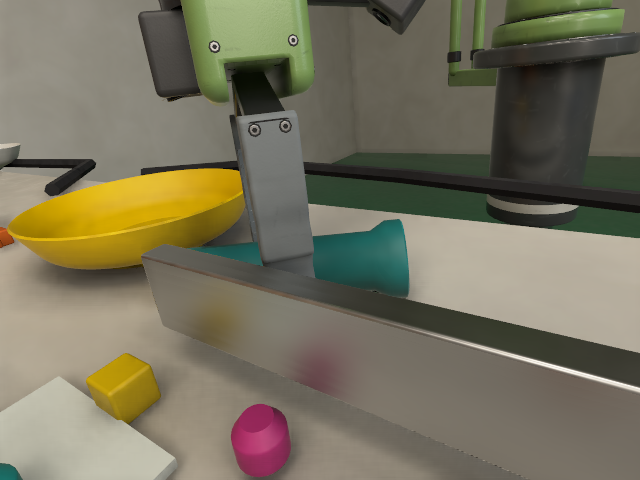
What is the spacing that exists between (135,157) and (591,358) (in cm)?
268.6

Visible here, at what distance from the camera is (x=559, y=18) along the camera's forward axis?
15.01 inches

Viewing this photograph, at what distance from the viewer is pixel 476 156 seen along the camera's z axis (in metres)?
4.007

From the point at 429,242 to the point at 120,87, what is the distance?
2.514 meters

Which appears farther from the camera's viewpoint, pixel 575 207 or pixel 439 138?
pixel 439 138

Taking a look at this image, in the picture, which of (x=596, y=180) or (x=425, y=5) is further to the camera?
(x=425, y=5)

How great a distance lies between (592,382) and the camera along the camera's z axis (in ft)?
0.297

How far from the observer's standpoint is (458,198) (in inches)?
110.93

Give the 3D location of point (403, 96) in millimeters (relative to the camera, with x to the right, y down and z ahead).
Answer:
(958, -1647, 4287)

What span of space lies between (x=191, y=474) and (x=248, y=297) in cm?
7.4

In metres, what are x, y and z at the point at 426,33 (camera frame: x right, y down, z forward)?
(1.115, -2.162, 3.912)

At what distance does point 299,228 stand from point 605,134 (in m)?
4.317

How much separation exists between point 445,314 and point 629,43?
1.415 feet

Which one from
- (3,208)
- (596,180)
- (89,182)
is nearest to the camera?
(3,208)

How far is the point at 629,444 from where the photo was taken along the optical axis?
91 mm

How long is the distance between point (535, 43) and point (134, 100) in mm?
2495

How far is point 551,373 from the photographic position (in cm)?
9.5

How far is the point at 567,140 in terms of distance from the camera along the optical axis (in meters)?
0.432

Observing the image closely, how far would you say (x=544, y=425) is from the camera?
102 mm

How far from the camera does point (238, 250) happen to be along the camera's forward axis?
0.249 m

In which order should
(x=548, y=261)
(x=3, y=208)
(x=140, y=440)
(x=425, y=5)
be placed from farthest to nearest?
1. (x=425, y=5)
2. (x=3, y=208)
3. (x=548, y=261)
4. (x=140, y=440)

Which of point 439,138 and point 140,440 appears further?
point 439,138

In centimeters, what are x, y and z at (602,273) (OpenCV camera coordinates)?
(19.2, 2.3, 25.4)
